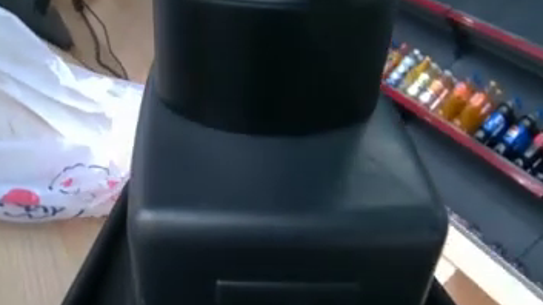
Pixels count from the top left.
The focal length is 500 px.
Tell me if the spot at pixel (25,43) is beyond 39 cm from the camera. Reply YES or NO.
Answer: YES
Estimate depth: the spot at pixel (62,248).
Answer: 34.8 cm
Could you tell me how far apart the spot at pixel (353,160) and the spot at pixel (25,43) really are?
Answer: 51.5 cm
